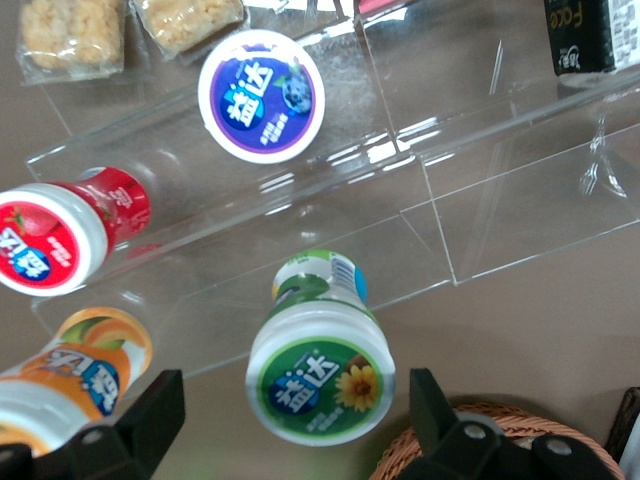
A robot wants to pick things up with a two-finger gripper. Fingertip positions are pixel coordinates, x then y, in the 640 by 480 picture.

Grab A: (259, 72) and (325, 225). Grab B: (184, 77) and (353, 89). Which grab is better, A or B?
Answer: B

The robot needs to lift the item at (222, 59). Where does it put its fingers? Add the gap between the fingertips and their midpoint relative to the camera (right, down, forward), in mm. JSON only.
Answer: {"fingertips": [[259, 176], [280, 16]], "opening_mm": 77, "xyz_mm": [-28, -70, 193]}

